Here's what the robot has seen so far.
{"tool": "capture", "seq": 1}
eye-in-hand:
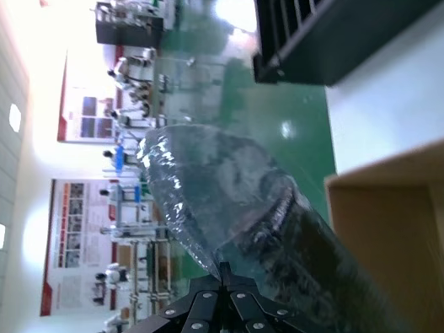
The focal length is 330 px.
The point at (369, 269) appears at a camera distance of 39 centimetres.
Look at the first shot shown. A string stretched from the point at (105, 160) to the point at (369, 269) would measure 759 centimetres.
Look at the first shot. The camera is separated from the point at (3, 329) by 627 centimetres.
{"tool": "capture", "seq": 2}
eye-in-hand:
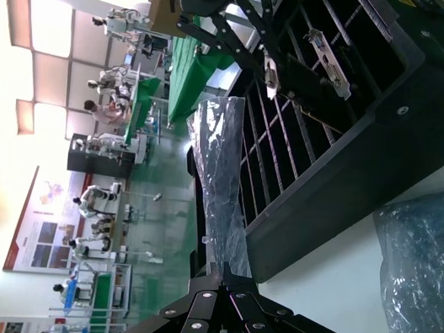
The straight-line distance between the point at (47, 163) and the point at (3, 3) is 382 centimetres.
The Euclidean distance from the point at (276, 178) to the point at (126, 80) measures 555 centimetres.
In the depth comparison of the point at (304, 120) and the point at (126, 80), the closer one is the point at (304, 120).
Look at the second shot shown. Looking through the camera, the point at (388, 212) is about 45 centimetres away.
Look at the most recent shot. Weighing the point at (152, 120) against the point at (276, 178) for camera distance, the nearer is the point at (276, 178).
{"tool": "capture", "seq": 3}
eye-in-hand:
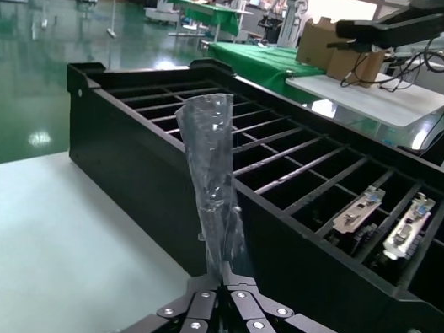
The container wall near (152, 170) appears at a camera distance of 40 centimetres.
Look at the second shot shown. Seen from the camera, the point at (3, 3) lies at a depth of 565 centimetres.
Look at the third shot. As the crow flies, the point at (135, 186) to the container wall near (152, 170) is 5 centimetres.
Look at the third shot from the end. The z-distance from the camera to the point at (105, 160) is 742 centimetres.
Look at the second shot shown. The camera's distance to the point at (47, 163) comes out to 809 centimetres.
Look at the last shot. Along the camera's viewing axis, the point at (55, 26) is 466 centimetres out.
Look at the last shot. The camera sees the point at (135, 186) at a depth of 44 centimetres.
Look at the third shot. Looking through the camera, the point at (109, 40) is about 459 centimetres away.
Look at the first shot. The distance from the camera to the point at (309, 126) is 226 centimetres.
